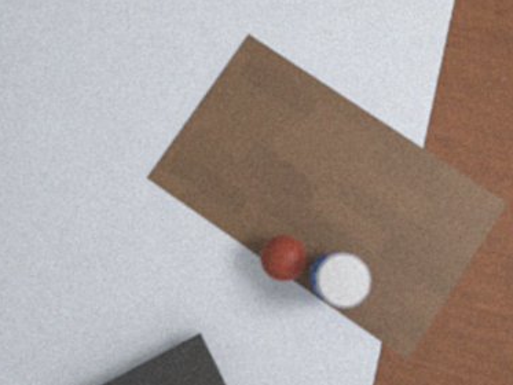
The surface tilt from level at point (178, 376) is 0 deg.
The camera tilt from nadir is 4 deg.
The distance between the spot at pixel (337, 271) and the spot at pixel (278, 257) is 9 centimeters.
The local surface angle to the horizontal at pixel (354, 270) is 1 deg.
